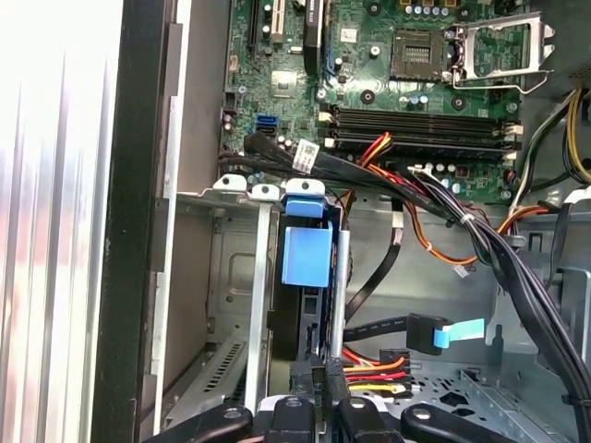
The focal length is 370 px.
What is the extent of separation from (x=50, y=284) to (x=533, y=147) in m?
0.435

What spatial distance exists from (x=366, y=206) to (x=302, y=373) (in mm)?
203

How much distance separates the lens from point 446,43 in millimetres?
300

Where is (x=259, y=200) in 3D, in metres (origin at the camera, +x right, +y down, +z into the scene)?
(-0.016, -0.011, 0.169)

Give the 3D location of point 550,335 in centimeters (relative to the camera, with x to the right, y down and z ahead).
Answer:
(13.5, 5.8, 19.0)

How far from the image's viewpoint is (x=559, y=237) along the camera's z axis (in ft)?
0.742

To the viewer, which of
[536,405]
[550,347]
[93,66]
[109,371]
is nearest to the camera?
[109,371]

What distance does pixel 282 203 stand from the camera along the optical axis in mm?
169

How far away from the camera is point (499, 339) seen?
25.7cm

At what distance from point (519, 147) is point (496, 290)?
0.113 metres

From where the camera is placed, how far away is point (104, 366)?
0.151 metres

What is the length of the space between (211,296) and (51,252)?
6.08 inches

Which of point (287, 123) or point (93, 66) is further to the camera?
point (93, 66)

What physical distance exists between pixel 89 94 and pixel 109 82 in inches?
0.85

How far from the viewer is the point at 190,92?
0.761 feet

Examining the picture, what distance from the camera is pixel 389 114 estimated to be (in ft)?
0.972

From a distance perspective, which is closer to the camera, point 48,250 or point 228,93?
point 228,93

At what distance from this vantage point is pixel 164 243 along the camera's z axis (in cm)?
15.7

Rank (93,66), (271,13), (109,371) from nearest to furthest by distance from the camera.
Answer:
(109,371) → (271,13) → (93,66)

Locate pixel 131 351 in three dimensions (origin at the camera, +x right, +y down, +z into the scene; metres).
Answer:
(-0.067, 0.052, 0.151)

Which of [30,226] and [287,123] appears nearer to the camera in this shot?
[287,123]

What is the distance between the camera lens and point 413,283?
0.319 meters

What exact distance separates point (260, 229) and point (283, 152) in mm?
86
